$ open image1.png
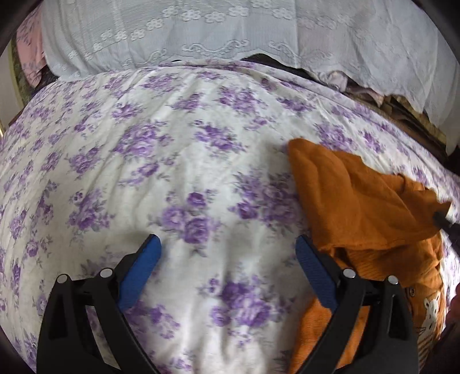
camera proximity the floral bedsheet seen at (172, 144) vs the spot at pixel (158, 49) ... floral bedsheet seen at (172, 144)
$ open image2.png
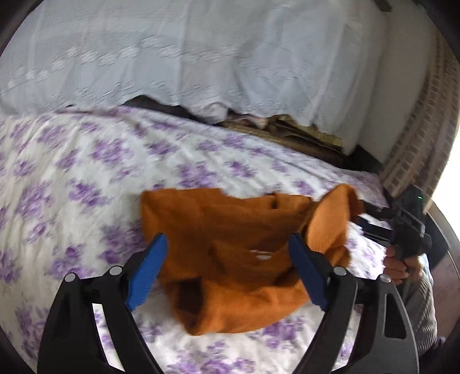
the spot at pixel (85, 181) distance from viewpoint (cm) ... 18
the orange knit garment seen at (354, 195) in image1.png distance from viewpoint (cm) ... 14
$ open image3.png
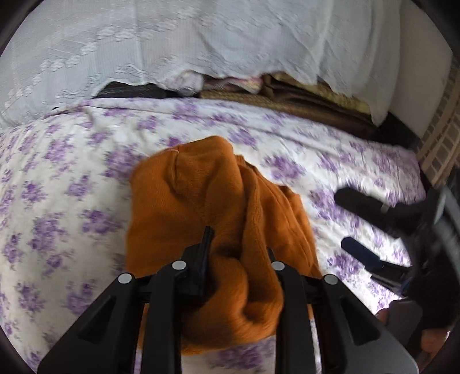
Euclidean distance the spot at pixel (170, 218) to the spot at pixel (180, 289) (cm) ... 8
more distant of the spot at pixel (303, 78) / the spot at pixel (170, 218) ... spot at pixel (303, 78)
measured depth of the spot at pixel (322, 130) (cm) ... 34
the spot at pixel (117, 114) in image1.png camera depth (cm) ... 21
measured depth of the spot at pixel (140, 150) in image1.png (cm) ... 17
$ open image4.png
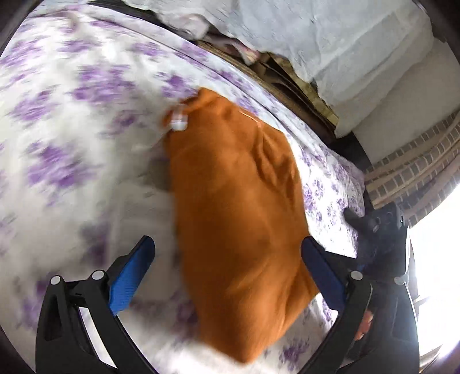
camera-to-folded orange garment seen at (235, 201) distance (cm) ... 11
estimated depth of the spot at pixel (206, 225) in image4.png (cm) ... 10
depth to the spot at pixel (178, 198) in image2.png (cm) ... 22
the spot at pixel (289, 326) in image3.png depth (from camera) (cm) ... 4
